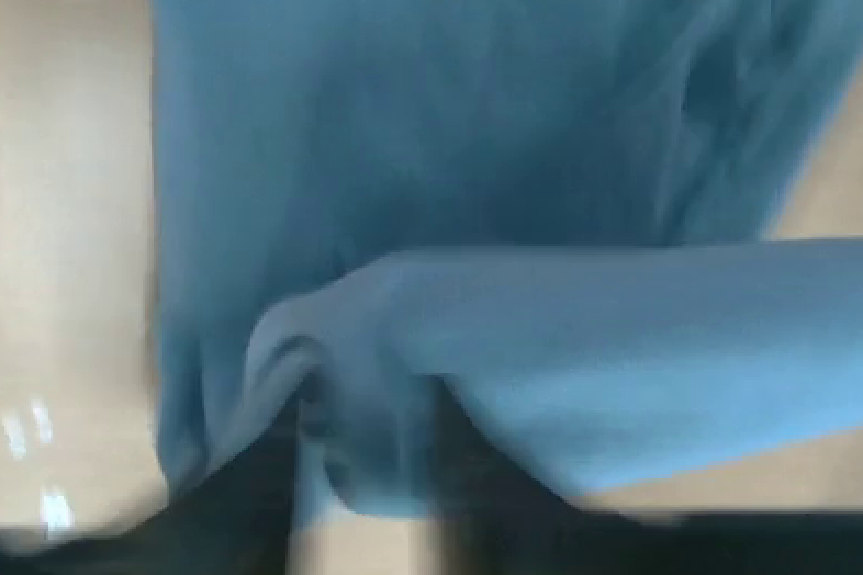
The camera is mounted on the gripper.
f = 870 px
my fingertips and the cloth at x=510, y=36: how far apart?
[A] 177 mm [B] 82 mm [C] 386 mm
A
